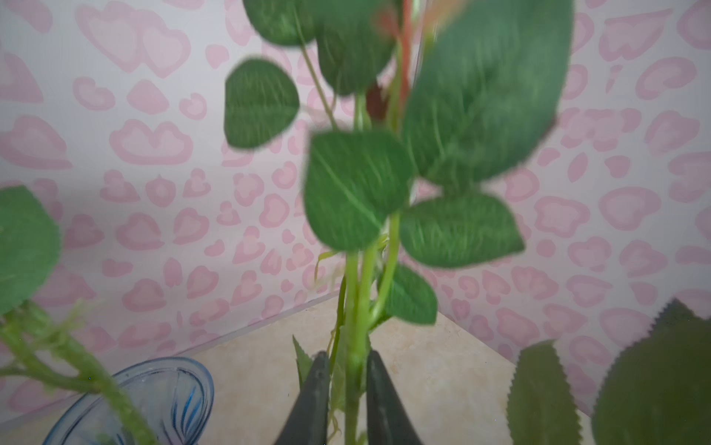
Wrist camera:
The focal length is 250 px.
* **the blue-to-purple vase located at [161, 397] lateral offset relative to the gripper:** 15.3 cm to the left
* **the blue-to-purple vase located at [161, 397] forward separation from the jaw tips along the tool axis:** 5.9 cm
